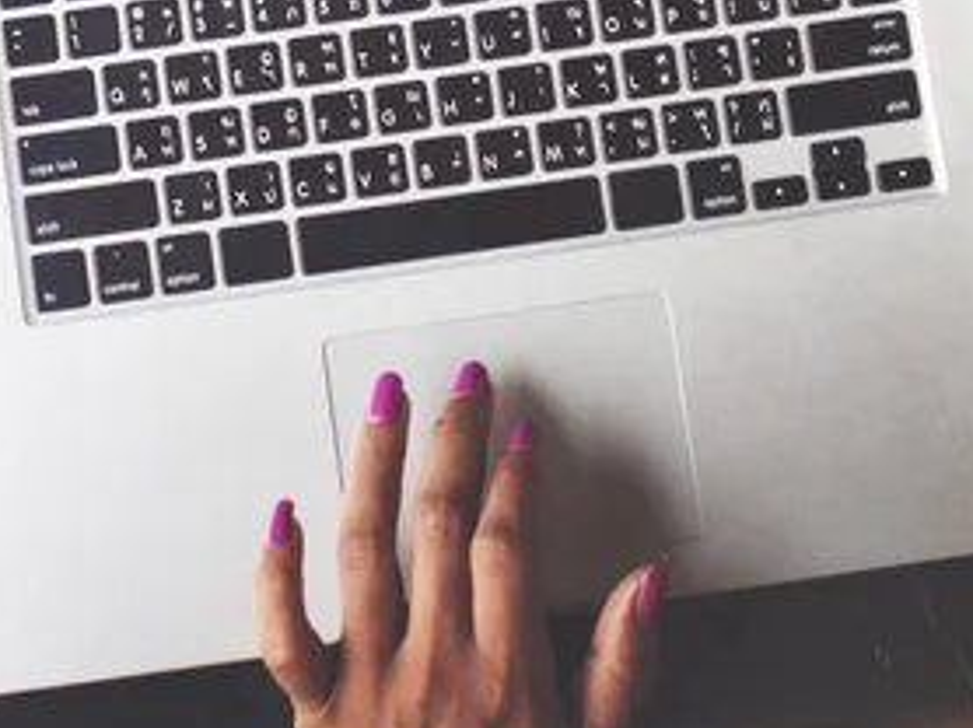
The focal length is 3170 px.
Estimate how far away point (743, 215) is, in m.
0.960
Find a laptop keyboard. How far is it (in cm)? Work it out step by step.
Pixel: (463, 85)
Opposite edges: (15, 148), (911, 22)
Apparent size = sqrt((911 - 15)^2 + (148 - 22)^2) = 905 px
Actual size: about 27.4 cm
Depth = focal length * actual size / apparent size = 3170 * 27.4 / 905 = 96.0 cm
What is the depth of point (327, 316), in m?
0.960
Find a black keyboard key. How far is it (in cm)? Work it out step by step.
Pixel: (449, 225)
Opposite edges: (299, 246), (600, 204)
Apparent size = sqrt((600 - 299)^2 + (246 - 204)^2) = 304 px
Actual size: about 9.2 cm
Depth = focal length * actual size / apparent size = 3170 * 9.2 / 304 = 95.9 cm
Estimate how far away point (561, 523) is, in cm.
96.4
